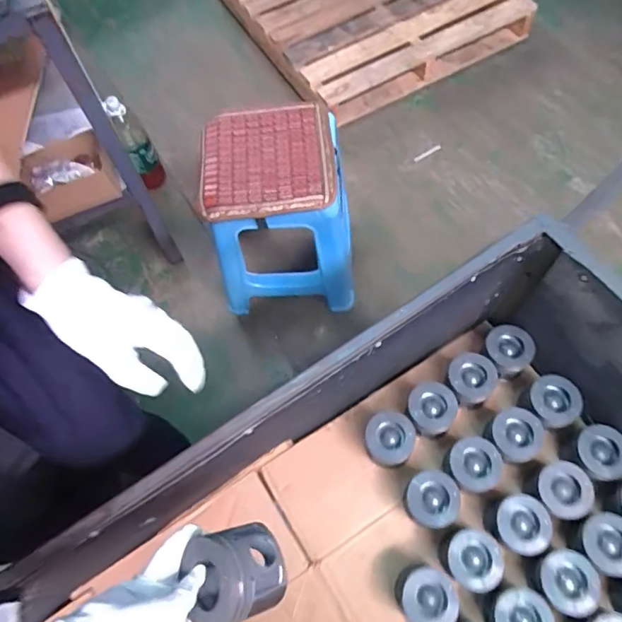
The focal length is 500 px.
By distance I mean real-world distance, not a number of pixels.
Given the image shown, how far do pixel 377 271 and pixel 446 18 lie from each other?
89.7cm

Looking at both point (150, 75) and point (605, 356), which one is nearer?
point (605, 356)

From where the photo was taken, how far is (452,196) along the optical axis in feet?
5.154

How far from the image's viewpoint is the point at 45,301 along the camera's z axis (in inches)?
16.06

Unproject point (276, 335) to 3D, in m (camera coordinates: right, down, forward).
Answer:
(-0.095, 0.067, 1.385)

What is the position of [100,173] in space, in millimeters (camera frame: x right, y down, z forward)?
(-468, -305, 1114)

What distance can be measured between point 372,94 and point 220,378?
3.512 ft

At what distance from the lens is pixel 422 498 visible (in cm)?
82.3

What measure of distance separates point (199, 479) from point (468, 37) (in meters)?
1.653

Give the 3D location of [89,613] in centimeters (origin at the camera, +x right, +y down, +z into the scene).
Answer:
(-19.3, 26.3, 43.6)

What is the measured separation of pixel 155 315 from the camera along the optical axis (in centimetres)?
46.5

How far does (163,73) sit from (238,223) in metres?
1.048

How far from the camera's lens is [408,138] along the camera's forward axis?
1635 mm

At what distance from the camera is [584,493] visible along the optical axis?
0.796m

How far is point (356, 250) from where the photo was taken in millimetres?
1608

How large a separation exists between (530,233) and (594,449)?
15.19 inches

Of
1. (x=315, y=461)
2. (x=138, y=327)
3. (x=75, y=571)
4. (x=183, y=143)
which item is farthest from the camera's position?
(x=183, y=143)

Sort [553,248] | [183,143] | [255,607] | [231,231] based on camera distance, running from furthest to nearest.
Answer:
[183,143]
[231,231]
[553,248]
[255,607]

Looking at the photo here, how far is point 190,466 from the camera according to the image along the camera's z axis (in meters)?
0.633

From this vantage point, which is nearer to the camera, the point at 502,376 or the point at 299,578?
the point at 299,578

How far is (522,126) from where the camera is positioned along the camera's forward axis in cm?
163.9

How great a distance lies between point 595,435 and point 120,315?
0.785 metres

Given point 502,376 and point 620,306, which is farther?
point 502,376
